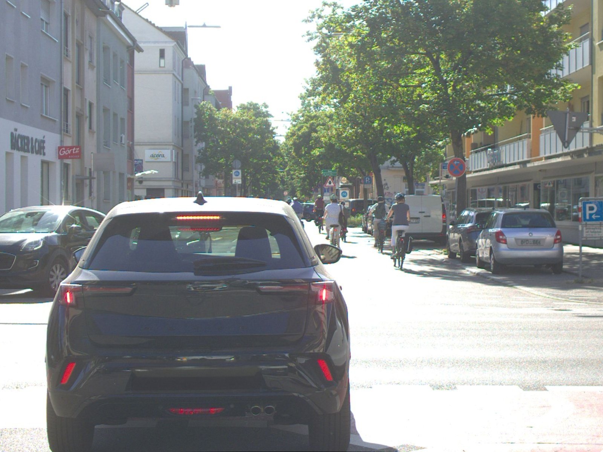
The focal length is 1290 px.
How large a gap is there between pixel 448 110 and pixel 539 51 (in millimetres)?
3473

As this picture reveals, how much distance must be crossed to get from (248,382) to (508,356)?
6188 millimetres

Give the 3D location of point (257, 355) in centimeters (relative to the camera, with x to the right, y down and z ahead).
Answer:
(-24, 70, 704)

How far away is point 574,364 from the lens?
1198 centimetres

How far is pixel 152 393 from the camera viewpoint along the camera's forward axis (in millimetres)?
6731

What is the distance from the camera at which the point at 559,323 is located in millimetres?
16177

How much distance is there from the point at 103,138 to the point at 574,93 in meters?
21.7

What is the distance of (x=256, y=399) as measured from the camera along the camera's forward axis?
683 centimetres

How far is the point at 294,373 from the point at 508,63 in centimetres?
3120

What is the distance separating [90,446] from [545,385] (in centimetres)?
467

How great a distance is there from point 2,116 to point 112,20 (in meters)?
22.8

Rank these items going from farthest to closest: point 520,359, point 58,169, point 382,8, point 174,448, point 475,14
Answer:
point 58,169 → point 382,8 → point 475,14 → point 520,359 → point 174,448

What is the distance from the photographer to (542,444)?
27.2 ft

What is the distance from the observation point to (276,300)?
704 cm

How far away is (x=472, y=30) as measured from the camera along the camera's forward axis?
3587 centimetres

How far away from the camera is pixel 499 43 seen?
35756 millimetres

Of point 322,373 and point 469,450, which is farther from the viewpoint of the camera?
point 469,450

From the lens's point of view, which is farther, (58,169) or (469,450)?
(58,169)

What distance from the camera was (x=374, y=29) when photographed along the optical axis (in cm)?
4010

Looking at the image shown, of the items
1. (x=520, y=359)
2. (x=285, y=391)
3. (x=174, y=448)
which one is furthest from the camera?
(x=520, y=359)

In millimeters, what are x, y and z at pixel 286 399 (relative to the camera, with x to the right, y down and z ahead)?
(-81, 933, 6983)

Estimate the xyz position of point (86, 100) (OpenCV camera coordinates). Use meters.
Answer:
(-8.39, -4.89, 50.34)

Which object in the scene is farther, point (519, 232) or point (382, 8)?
point (382, 8)
